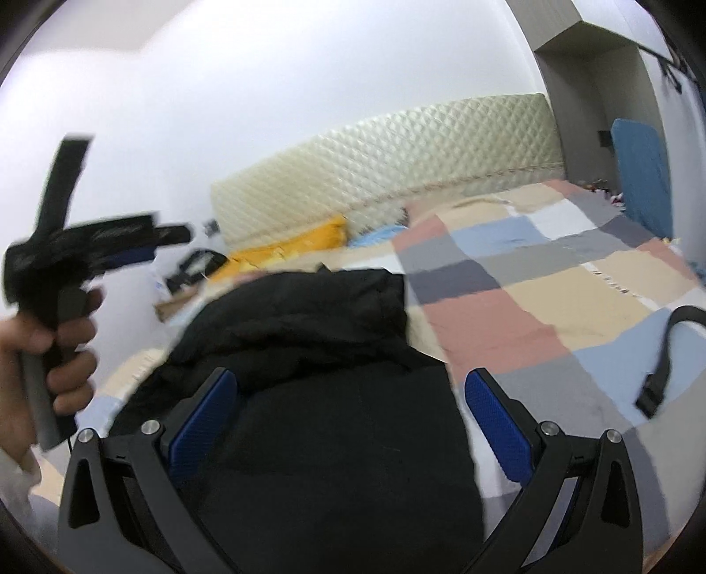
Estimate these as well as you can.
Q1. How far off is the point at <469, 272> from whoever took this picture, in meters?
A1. About 0.584 m.

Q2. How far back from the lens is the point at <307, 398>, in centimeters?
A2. Somewhere near 31.8 cm.

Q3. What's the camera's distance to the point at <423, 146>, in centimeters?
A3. Roughly 96.7 cm from the viewpoint.

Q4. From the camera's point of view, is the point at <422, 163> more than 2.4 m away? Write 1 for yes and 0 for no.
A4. 0

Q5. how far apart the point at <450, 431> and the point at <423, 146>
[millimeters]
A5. That's roughly 1059 mm.

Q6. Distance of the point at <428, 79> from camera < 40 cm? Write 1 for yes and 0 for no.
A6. 0

